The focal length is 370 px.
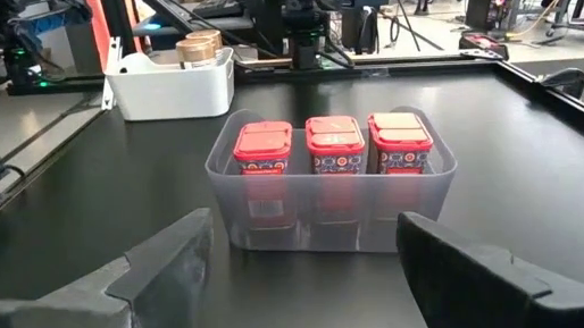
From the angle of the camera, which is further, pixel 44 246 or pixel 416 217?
pixel 44 246

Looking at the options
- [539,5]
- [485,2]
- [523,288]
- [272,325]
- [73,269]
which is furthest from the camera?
[539,5]

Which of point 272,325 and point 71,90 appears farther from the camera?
point 71,90

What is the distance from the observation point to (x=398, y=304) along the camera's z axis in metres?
0.275

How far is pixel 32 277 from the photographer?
305 millimetres

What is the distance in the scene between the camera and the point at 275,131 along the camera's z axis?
337 mm

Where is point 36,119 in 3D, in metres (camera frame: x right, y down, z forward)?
(-0.467, -0.081, 0.644)

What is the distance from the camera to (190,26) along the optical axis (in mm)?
732

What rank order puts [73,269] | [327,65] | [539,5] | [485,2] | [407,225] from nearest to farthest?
[407,225] → [73,269] → [327,65] → [485,2] → [539,5]

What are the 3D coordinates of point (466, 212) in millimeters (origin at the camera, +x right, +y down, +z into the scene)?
(169, 48, 365)

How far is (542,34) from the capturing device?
13.254ft

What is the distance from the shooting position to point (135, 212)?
384 millimetres

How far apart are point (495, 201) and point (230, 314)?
0.928ft

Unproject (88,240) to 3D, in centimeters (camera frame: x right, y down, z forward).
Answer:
(-19.9, 7.4, 34.8)

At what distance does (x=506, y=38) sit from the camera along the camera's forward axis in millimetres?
3970

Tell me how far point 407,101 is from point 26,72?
0.800 meters

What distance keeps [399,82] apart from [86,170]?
22.25 inches

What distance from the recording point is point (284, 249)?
0.324m

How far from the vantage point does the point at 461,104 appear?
60.8cm

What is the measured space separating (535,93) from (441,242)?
662mm

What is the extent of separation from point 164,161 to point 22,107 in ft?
1.499

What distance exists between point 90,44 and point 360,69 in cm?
296.5

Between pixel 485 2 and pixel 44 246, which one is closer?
pixel 44 246
